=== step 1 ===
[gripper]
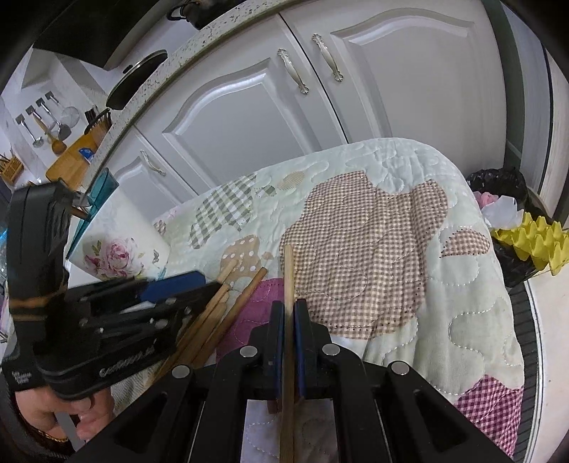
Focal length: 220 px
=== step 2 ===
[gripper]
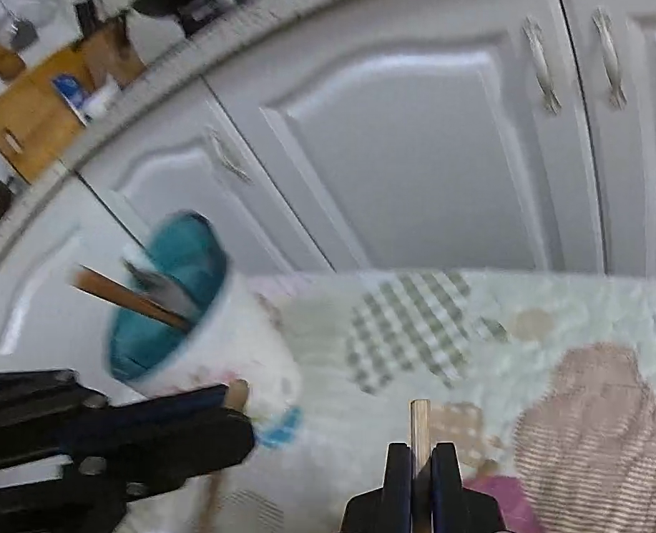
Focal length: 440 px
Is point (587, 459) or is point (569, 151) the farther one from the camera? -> Point (569, 151)
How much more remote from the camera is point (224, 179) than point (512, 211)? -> Around 15.7cm
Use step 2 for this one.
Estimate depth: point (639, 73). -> Around 33.2cm
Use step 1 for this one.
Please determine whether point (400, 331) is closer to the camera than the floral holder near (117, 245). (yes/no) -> Yes
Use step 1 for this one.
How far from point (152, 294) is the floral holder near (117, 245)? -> Around 9.6cm
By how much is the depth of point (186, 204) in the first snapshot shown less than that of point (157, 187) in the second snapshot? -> 44.5cm
